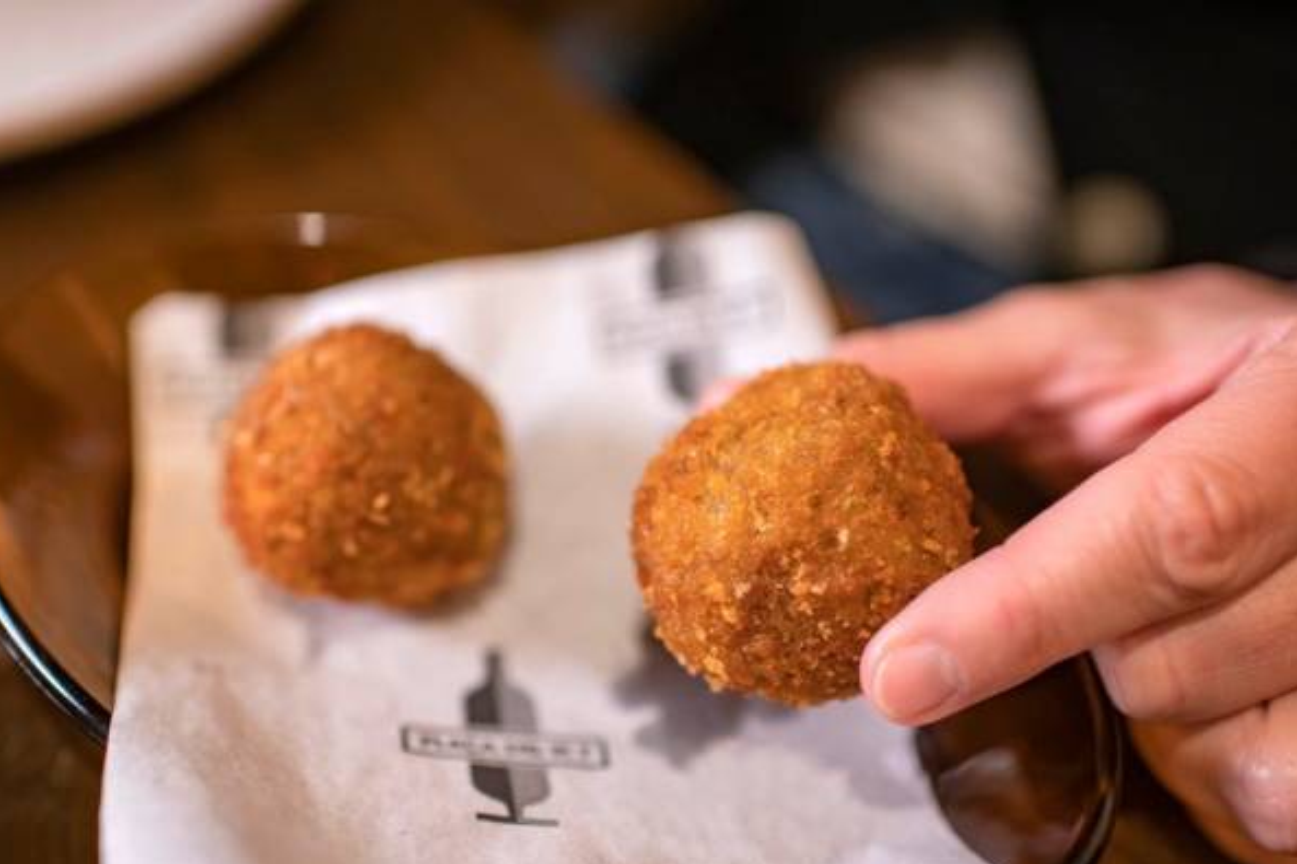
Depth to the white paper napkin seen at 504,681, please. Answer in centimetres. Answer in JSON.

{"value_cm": 29.7}

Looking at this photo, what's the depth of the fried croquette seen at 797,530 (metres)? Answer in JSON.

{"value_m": 0.262}

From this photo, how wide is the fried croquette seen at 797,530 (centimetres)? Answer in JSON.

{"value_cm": 4.0}

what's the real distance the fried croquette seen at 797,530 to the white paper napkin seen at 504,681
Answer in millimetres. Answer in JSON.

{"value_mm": 54}

